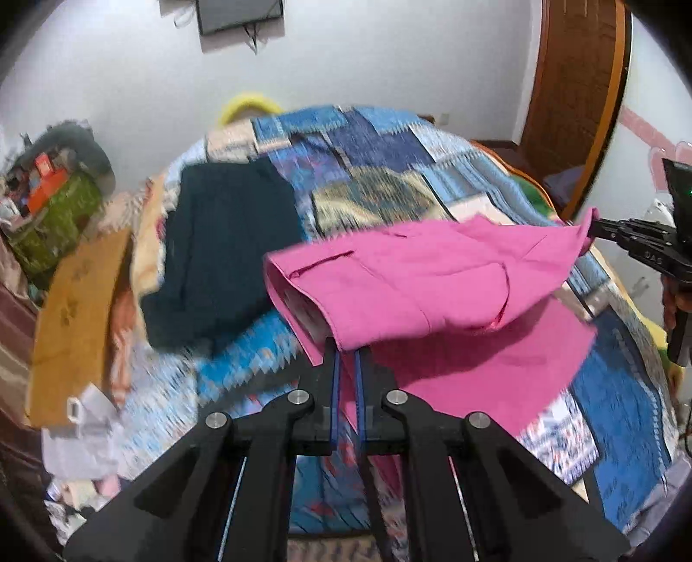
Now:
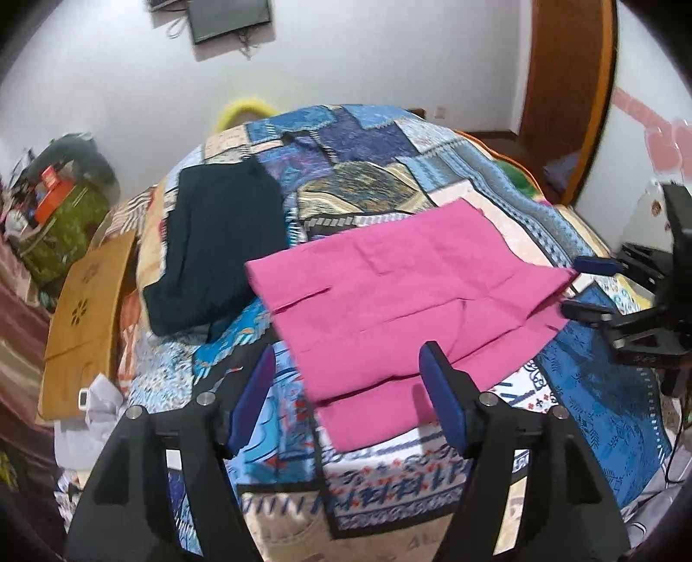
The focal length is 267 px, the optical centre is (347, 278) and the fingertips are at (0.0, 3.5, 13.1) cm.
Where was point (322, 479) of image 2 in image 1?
[380, 522]
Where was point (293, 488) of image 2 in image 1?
[344, 534]
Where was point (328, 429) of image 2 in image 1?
[383, 474]
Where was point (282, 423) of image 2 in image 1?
[324, 468]
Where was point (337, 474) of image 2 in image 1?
[394, 516]
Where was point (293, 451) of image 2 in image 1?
[340, 497]
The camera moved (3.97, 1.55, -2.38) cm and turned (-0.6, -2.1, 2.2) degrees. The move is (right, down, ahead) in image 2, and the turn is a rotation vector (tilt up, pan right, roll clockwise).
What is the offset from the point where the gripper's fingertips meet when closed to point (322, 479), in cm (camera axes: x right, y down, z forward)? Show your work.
In image 1: (380, 522)
Lens distortion: too large to triangulate
Depth by eye ~ 12.3 cm
Right of the camera ~ -1.4 cm
Down from the camera ~ 11.8 cm
Offset = (right, down, depth) - fingertips = (-1.4, 11.8, 12.3) - (0.0, 3.5, 13.1) = (-1.4, 8.3, -0.8) cm
Is that point where the fingertips would close? no
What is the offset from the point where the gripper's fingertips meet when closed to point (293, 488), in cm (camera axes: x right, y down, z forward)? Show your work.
In image 1: (344, 534)
Lens distortion: too large to triangulate
Depth by eye ~ 12.2 cm
Right of the camera ~ -3.2 cm
Down from the camera ~ 12.8 cm
Offset = (right, down, depth) - fingertips = (-3.2, 12.8, 12.2) - (0.0, 3.5, 13.1) = (-3.2, 9.3, -0.9) cm
Is that point where the fingertips would close? no
